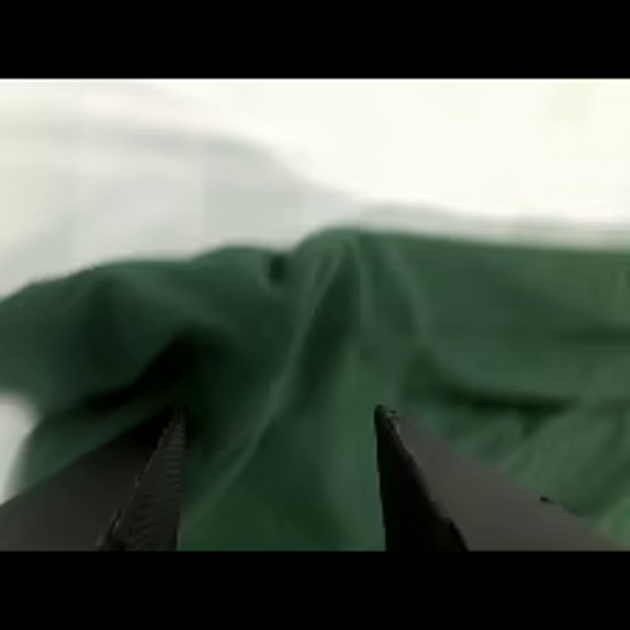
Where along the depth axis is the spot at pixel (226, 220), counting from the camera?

The estimated depth of the spot at pixel (226, 220) from the camera is 8.9 inches.

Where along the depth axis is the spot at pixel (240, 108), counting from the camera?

The estimated depth of the spot at pixel (240, 108) from the camera is 8.7 inches.

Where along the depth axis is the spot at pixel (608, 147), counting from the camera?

The estimated depth of the spot at pixel (608, 147) from the camera is 13.2 inches.

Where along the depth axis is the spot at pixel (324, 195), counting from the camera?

The estimated depth of the spot at pixel (324, 195) from the camera is 9.7 inches.

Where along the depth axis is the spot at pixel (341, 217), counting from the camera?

The estimated depth of the spot at pixel (341, 217) from the camera is 10.0 inches.

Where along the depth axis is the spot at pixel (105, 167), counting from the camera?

The estimated depth of the spot at pixel (105, 167) from the camera is 7.9 inches.

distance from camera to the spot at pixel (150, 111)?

Seen from the camera, the spot at pixel (150, 111) lies at a depth of 8.0 inches.

